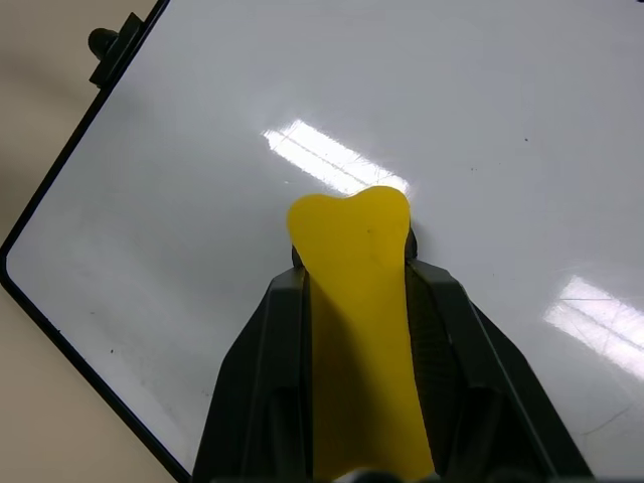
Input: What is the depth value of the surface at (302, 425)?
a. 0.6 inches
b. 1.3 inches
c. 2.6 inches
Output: c. 2.6 inches
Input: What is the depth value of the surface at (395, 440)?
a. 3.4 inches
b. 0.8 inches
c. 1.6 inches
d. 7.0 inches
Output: a. 3.4 inches
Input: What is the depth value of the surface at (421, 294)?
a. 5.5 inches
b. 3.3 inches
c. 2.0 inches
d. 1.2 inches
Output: b. 3.3 inches
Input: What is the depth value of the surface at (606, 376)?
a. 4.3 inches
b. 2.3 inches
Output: a. 4.3 inches
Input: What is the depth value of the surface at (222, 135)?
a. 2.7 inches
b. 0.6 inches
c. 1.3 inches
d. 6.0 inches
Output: d. 6.0 inches
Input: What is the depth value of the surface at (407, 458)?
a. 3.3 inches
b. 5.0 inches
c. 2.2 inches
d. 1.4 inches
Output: a. 3.3 inches
